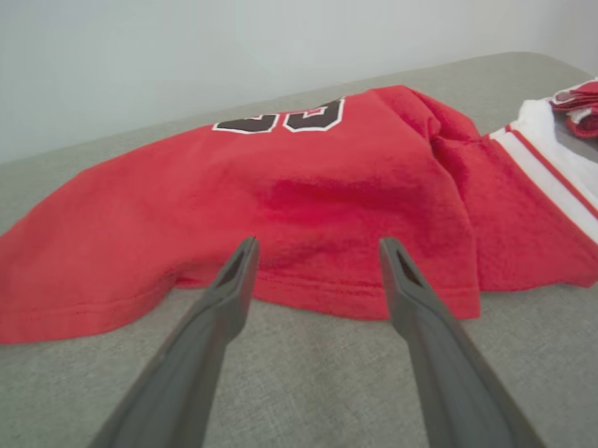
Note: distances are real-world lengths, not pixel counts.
Distance of the point at (304, 359) relative to the point at (99, 305)? Tell me briefly. Best guess: 0.108 m.
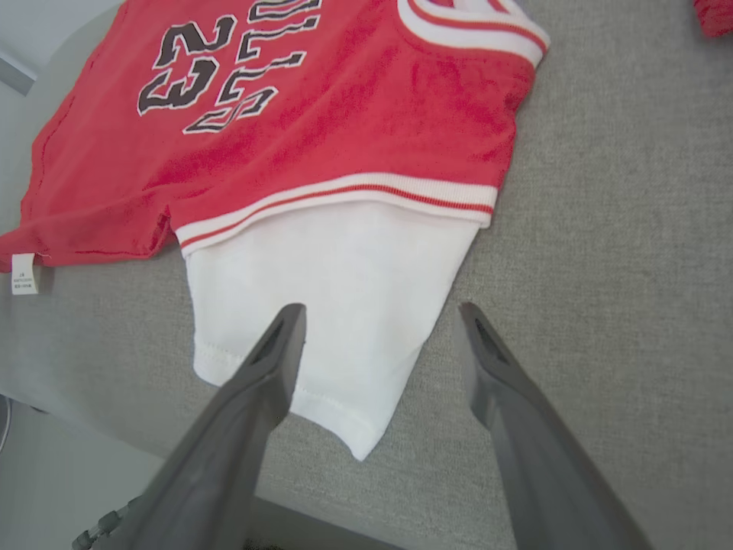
Distance of the point at (467, 90) relative to the point at (584, 393)? Tell me briefly. Best guess: 0.128 m.
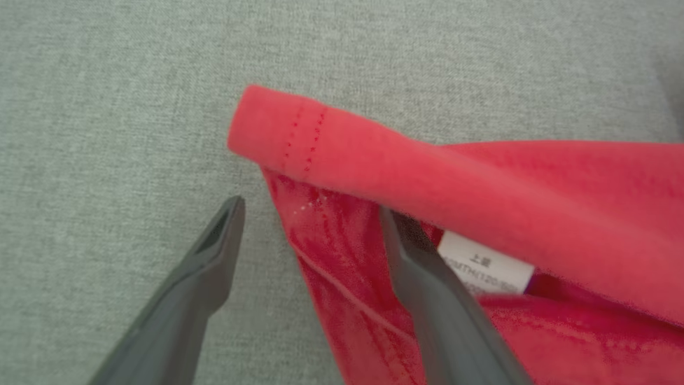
Distance of the point at (45, 191) relative to the point at (441, 362)? Tell me briefly. Best guess: 0.124 m.
